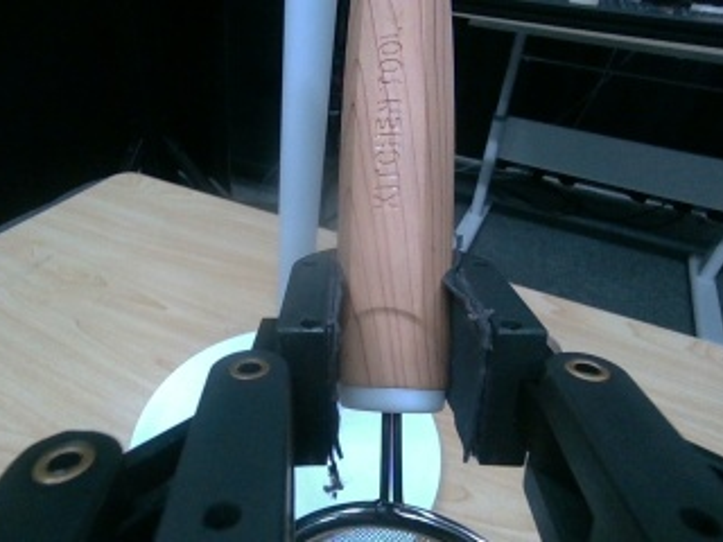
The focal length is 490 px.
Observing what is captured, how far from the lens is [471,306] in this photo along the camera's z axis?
0.281 ft

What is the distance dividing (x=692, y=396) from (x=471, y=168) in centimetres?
178.5

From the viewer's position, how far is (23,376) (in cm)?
36.7

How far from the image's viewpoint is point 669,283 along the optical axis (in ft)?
5.259

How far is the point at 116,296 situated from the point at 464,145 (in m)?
1.820

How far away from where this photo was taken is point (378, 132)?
0.099 meters

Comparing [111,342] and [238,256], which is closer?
[111,342]

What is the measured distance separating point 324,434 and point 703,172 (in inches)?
67.73

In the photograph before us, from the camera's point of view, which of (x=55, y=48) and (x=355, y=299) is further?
(x=55, y=48)

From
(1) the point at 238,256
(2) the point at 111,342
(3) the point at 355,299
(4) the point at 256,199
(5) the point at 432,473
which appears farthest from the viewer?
(4) the point at 256,199

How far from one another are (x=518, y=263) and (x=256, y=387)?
1.650 m

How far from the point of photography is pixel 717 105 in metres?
1.461

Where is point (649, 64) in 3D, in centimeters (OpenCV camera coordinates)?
(85.2, -61.3, 148.1)

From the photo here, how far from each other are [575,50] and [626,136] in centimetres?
32.3

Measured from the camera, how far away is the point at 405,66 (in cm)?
10.0

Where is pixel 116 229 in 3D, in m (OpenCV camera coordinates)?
(-0.276, -0.047, 0.539)

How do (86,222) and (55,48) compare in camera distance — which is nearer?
(86,222)

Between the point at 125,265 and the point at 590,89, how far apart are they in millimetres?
1566

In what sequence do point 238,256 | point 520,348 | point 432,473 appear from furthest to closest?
point 238,256 → point 432,473 → point 520,348

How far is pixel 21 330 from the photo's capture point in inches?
15.95

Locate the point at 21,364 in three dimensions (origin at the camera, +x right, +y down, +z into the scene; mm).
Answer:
(-270, 74, 376)

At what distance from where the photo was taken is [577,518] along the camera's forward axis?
66 mm

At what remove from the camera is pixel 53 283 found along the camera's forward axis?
458 millimetres
